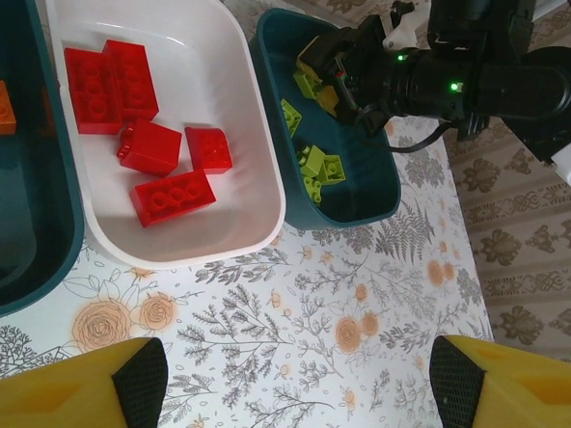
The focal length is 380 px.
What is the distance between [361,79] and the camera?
0.350 metres

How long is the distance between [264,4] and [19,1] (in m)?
0.316

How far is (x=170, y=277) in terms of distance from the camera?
0.320 metres

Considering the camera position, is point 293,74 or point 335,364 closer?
point 335,364

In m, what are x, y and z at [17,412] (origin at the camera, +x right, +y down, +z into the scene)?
(-0.044, 0.033, 0.062)

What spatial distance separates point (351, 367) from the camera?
0.418 m

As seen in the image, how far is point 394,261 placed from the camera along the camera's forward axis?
0.513 m

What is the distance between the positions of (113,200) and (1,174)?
0.074 metres

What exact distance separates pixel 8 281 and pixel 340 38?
34.1cm

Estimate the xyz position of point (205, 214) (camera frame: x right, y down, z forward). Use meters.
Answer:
(-0.074, 0.000, 0.353)

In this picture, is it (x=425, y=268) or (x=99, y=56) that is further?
(x=425, y=268)

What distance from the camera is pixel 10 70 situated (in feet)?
0.880

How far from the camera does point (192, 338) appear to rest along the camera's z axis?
318 mm

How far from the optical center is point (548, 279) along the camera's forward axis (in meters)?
0.621

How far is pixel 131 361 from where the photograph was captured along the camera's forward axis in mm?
77

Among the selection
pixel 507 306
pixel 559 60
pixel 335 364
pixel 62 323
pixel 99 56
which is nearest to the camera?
pixel 559 60

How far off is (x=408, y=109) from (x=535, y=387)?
0.298 metres

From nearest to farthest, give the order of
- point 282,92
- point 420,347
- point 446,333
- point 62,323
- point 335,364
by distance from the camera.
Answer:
point 62,323 → point 335,364 → point 282,92 → point 420,347 → point 446,333

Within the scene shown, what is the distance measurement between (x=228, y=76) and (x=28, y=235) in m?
0.220

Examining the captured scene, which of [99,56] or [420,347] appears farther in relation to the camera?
[420,347]

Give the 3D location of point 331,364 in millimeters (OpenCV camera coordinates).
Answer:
(49, 162, 401)

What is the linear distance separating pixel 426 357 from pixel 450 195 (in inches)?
11.65

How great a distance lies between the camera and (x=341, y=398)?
398 mm
